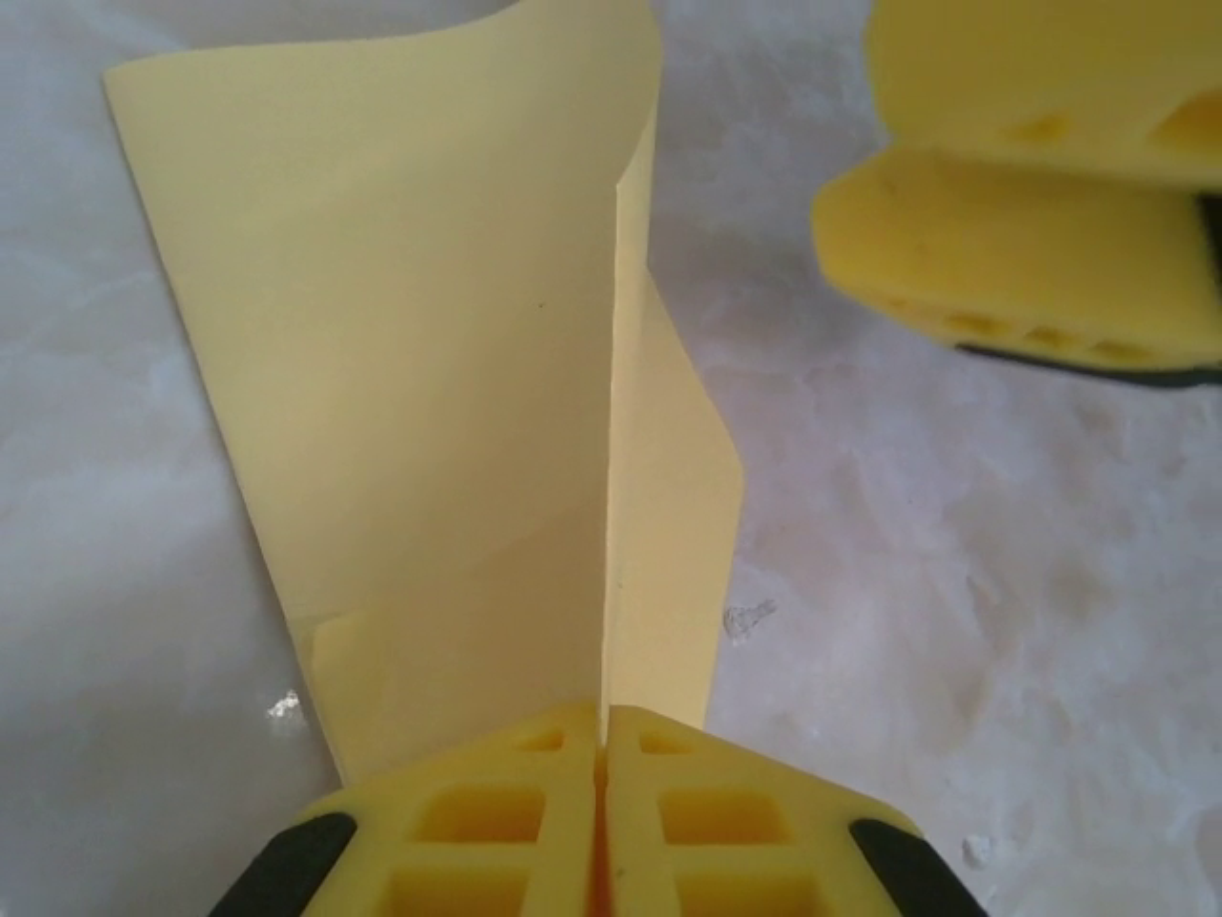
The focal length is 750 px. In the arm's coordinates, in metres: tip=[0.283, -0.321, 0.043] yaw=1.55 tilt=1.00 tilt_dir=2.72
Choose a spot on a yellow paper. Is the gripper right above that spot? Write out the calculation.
Yellow paper: at (440, 381)
Where the gripper would land: (507, 753)
Offset right in the picture ≈ -0.018 m
Offset up in the picture ≈ 0.060 m
Picture right, in the arm's axes = (cos(yaw), sin(yaw)) = (cos(1.55), sin(1.55)) = (0.021, 1.000)
Picture up, in the arm's axes = (-sin(yaw), cos(yaw)) = (-1.000, 0.021)
Move = offset right · picture right + offset up · picture up = -0.018 · (0.021, 1.000) + 0.060 · (-1.000, 0.021) = (-0.060, -0.017) m
Target = tip + move = (0.283, -0.321) + (-0.060, -0.017) = (0.223, -0.338) m
Length of the move = √((-0.060)² + (-0.017)²) = 0.062 m
Lined up (within 0.02 m)? 0.062 ≥ 0.02, so no
